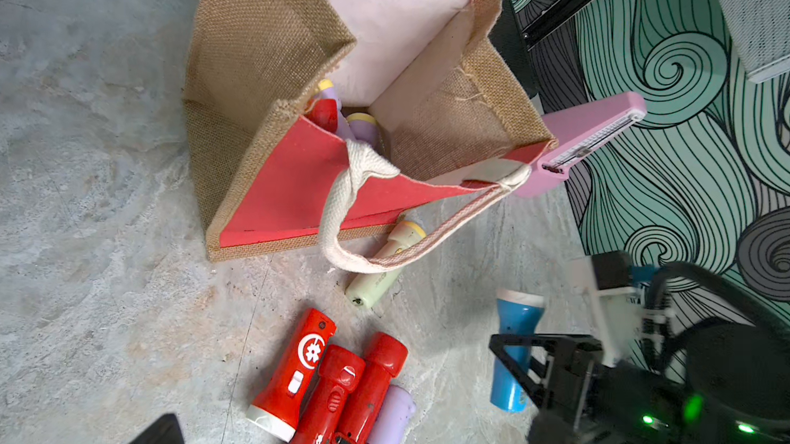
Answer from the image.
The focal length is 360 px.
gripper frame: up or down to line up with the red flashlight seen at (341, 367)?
down

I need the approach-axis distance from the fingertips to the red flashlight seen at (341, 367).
about 201 millimeters

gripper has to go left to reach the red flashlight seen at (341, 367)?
yep

